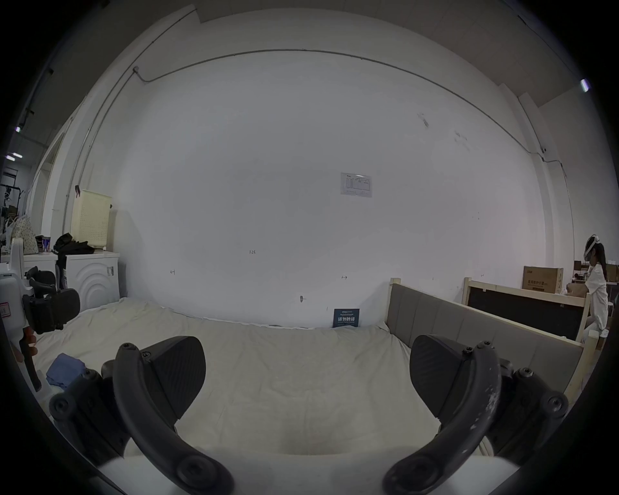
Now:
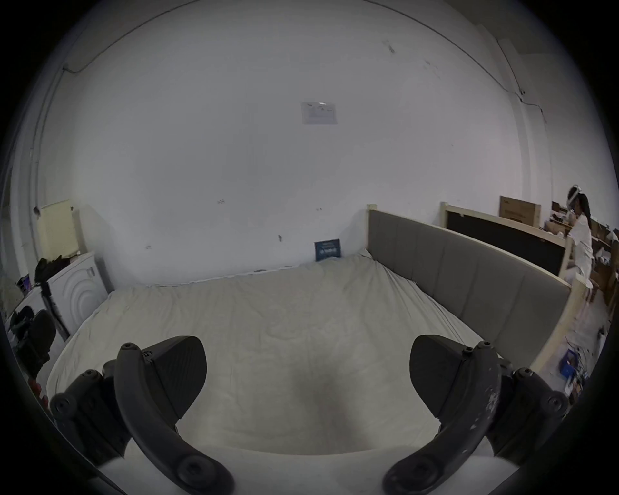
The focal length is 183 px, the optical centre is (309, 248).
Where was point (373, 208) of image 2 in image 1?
[396, 282]
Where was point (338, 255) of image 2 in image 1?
[356, 325]
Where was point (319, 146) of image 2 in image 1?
[352, 216]
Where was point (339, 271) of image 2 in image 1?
[353, 340]
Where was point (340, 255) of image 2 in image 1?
[358, 325]
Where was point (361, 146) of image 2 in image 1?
[391, 220]
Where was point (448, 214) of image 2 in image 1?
[471, 289]
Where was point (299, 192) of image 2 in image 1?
[327, 257]
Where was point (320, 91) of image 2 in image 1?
[358, 162]
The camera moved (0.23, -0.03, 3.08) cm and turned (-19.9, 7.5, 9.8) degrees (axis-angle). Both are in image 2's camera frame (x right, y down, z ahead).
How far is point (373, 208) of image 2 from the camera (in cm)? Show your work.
Same point in image 1: (396, 282)
Lens distortion: too large to triangulate
Depth ≈ 114.0 cm
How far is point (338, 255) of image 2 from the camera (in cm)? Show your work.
Same point in image 1: (356, 325)
Lens distortion: too large to triangulate
Depth ≈ 128.8 cm
